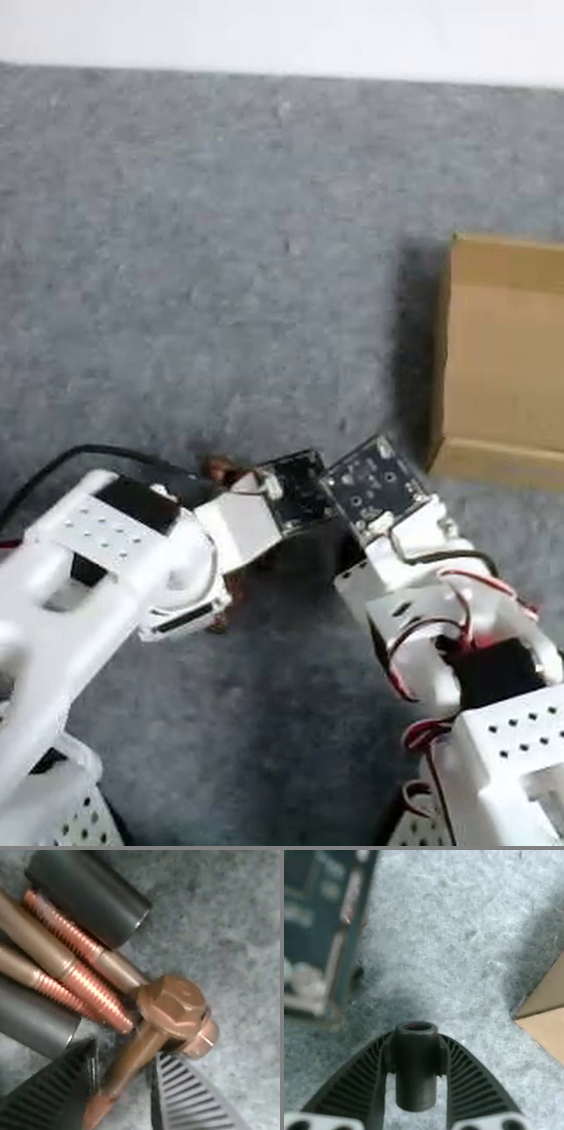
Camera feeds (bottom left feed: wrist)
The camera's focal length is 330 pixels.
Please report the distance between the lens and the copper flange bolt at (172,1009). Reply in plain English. Maybe 0.092 m.
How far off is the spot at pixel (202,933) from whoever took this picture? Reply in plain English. Maybe 0.104 m.
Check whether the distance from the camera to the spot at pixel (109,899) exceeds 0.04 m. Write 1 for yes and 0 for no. 1
